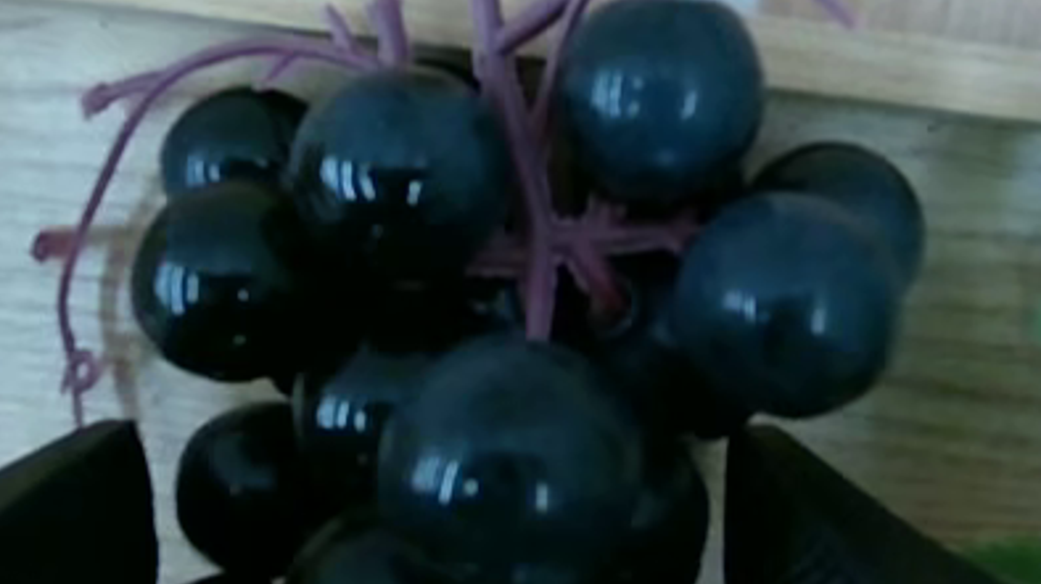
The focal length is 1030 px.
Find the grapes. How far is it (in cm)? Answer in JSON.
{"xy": [498, 344], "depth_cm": 8.4}
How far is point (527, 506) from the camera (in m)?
0.075
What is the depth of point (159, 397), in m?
0.138
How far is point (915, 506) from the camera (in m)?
0.136
